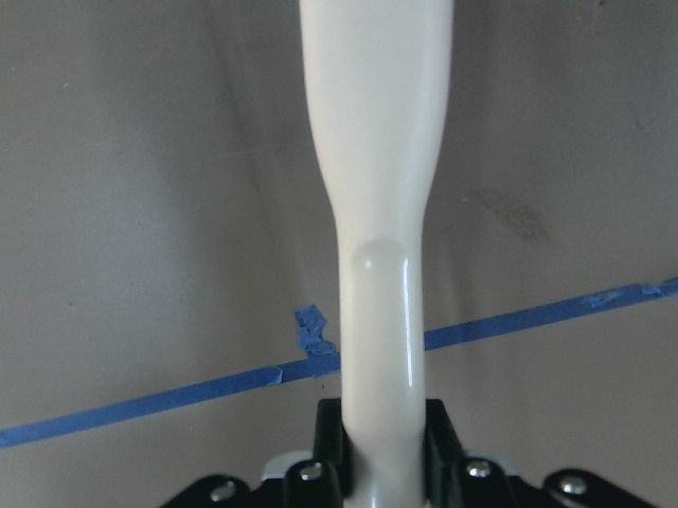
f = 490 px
Could you tell me how far apart the spot at (x=533, y=222) and the spot at (x=561, y=447) really are? Report lengths in centimeters. Number only.
11.8

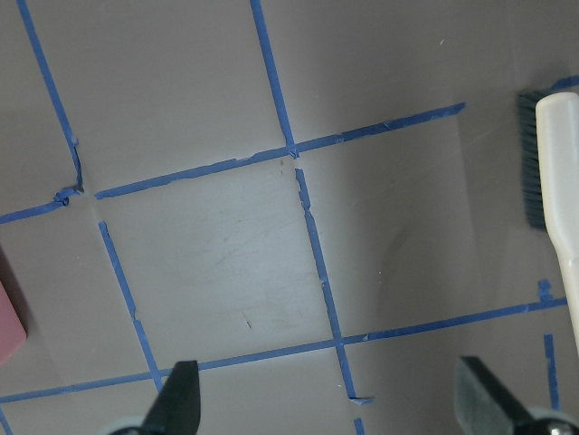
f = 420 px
Could you tell me how far apart the spot at (x=424, y=319) and the spot at (x=399, y=338) really are? Report lengths in centimeters. Number only.
3.8

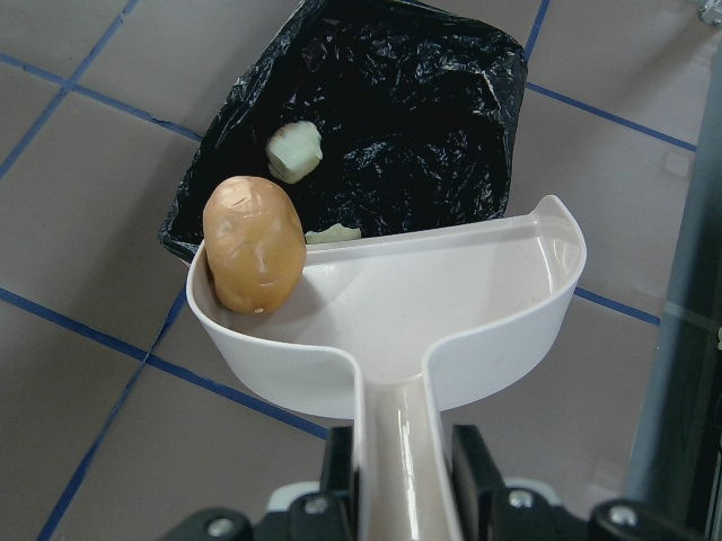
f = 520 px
Could you tell me how far apart the spot at (x=449, y=369) and the spot at (x=220, y=356) really are? Report lengths in centimeters. Number only.
36.4

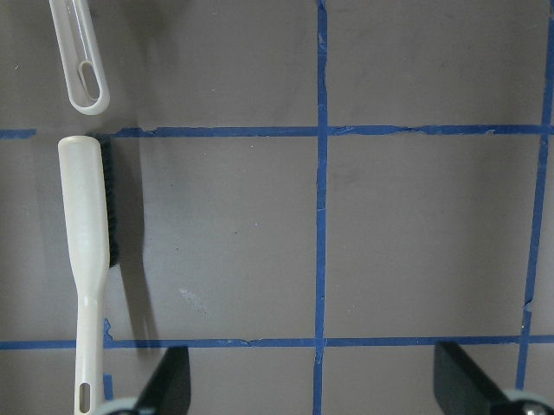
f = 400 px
Could you tell me how far apart the spot at (x=500, y=79) and the spot at (x=151, y=277) really are? Report lengths in centimeters. Number only.
42.7

